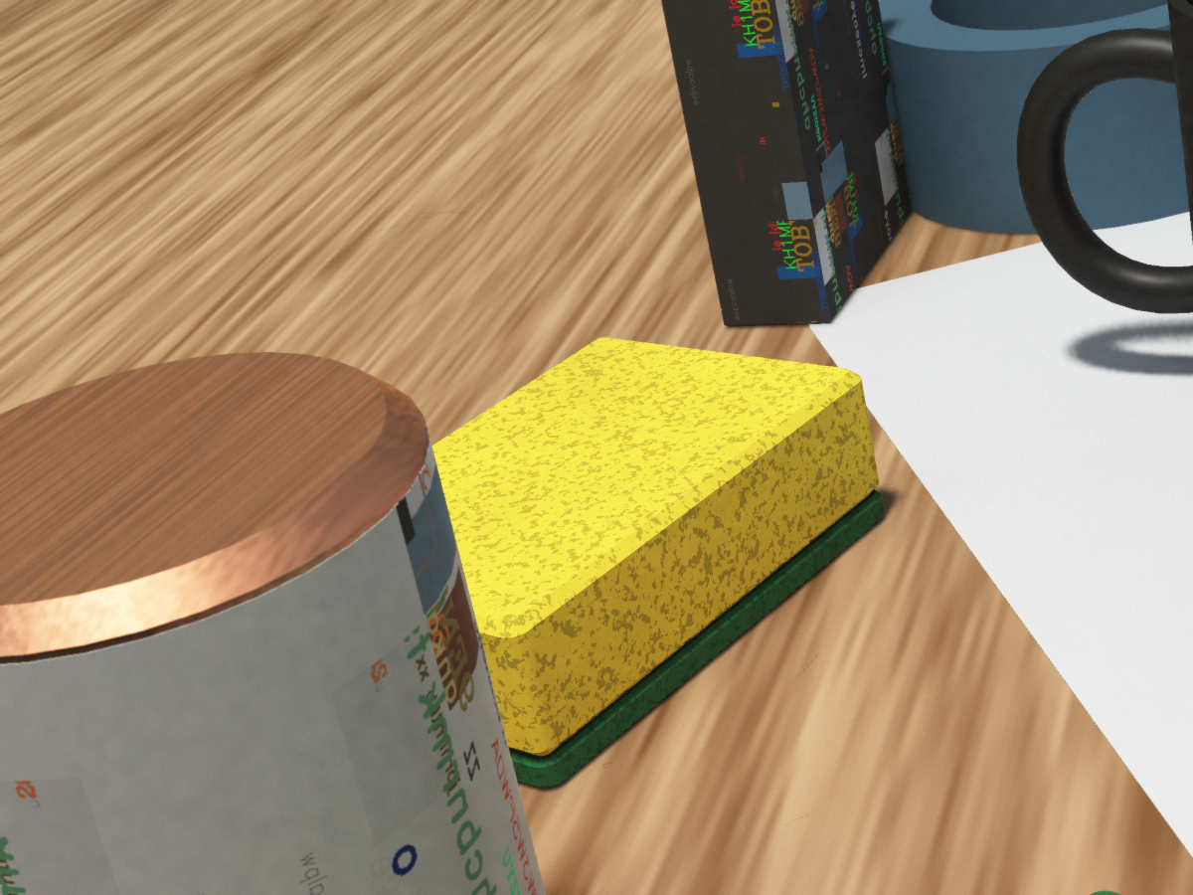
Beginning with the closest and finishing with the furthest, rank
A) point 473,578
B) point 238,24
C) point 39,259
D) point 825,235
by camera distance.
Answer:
point 473,578, point 825,235, point 39,259, point 238,24

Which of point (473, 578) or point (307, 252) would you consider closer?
point (473, 578)

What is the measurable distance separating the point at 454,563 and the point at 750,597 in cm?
16.2

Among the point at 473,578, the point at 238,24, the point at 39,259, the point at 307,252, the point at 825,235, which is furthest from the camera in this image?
the point at 238,24

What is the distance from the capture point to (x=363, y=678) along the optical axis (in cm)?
26.8

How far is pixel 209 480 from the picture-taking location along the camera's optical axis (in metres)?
0.276

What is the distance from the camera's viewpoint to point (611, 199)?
687 mm

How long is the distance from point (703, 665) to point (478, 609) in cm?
5.3

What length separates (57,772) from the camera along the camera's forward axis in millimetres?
260

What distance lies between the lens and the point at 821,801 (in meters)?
0.388

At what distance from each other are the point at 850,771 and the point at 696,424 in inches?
3.36

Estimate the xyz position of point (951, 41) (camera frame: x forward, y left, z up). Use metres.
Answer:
(0.592, -0.089, 0.101)

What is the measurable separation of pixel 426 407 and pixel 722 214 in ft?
0.279

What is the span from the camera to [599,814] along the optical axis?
0.397 meters

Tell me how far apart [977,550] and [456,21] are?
20.40 inches

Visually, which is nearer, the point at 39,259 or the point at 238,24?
the point at 39,259

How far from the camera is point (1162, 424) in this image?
486 mm

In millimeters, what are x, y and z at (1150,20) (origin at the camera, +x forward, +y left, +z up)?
(574, -134, 103)

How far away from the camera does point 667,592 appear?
423mm

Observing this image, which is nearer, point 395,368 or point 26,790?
point 26,790

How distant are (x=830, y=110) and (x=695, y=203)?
105 mm

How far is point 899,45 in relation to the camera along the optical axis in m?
0.601

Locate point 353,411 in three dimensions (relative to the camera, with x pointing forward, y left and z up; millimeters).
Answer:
(286, 29, 4)
